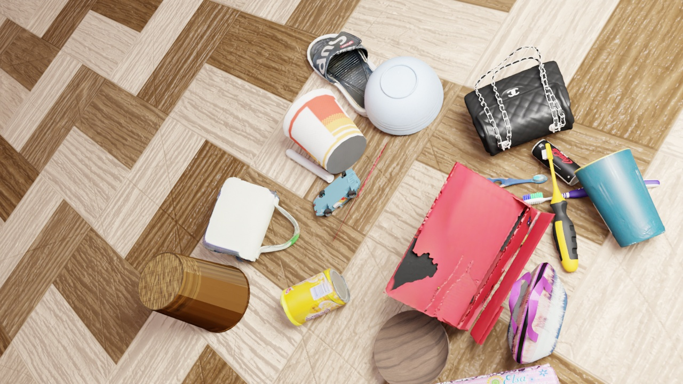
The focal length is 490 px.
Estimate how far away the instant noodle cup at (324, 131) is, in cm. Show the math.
Endpoints: (294, 100), (355, 162)
Real size ≈ 16.5 cm
Size in pixels = sqrt((355 - 294)^2 + (162 - 100)^2) = 87 px
Distance = focal length * real size / size in pixels = 490 * 16.5 / 87 = 92.9 cm
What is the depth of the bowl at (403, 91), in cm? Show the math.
Endpoints: (364, 95), (443, 95)
Real size ≈ 14.5 cm
Size in pixels = 443 - 364 = 79 px
Distance = focal length * real size / size in pixels = 490 * 14.5 / 79 = 89.9 cm
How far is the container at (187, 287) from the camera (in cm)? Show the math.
Endpoints: (141, 272), (247, 308)
Real size ≈ 20.4 cm
Size in pixels = sqrt((247 - 141)^2 + (308 - 272)^2) = 112 px
Distance = focal length * real size / size in pixels = 490 * 20.4 / 112 = 89.2 cm
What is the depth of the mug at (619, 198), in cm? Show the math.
Endpoints: (600, 158), (638, 243)
Real size ≈ 12.9 cm
Size in pixels = sqrt((638 - 600)^2 + (243 - 158)^2) = 93 px
Distance = focal length * real size / size in pixels = 490 * 12.9 / 93 = 68.0 cm
